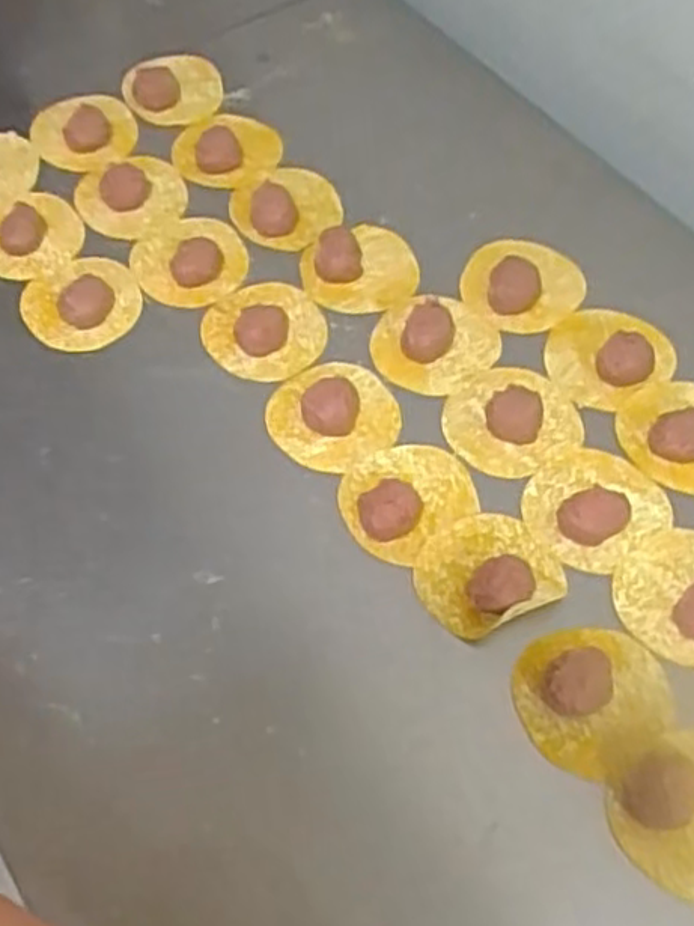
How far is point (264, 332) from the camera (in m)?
0.63
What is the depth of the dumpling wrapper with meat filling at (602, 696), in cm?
50.9
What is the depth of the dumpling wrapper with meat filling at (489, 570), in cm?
53.8
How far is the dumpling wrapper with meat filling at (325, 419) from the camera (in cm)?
60.1
